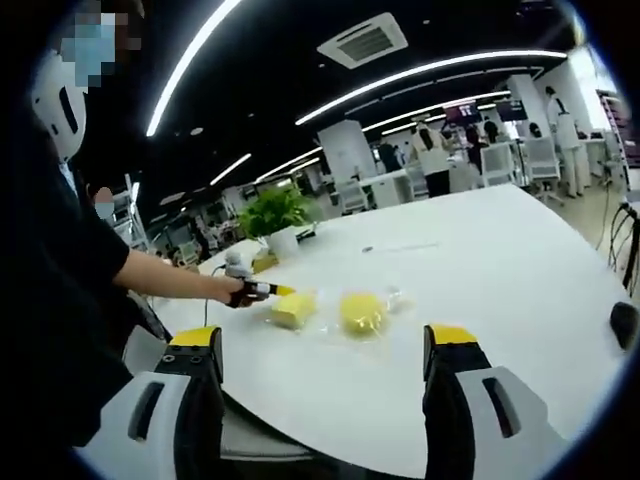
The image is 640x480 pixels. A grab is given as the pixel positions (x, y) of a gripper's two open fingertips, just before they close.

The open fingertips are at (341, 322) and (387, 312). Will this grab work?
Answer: Yes

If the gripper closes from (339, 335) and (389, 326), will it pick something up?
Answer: No

